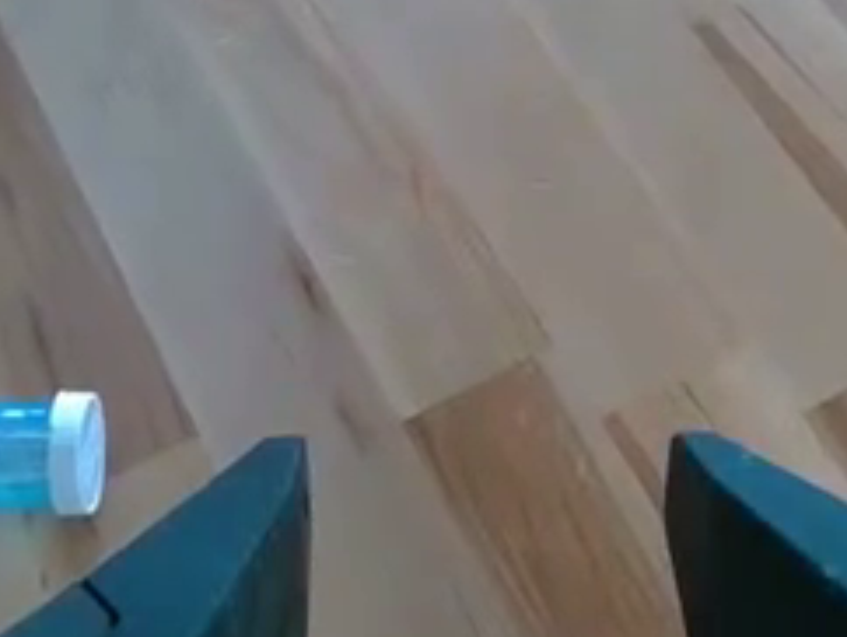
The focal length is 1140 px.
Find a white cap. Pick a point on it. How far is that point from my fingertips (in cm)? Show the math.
Where the fingertips would meet: pixel (509, 481), depth ≈ 10.9 cm
White cap: pixel (78, 418), depth ≈ 24.3 cm
Forward = object depth − fingertip depth = 24.3 − 10.9 = 13.4 cm
Right of the fingertips ≈ -7.9 cm
Down from the fingertips ≈ 1.0 cm
Straight-line distance = √(forward² + right² + down²) = √(13.4² + (-7.9)² + 1.0²) = 15.6 cm
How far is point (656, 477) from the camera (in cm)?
27.1
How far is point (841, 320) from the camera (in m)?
0.29
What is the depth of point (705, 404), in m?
0.28
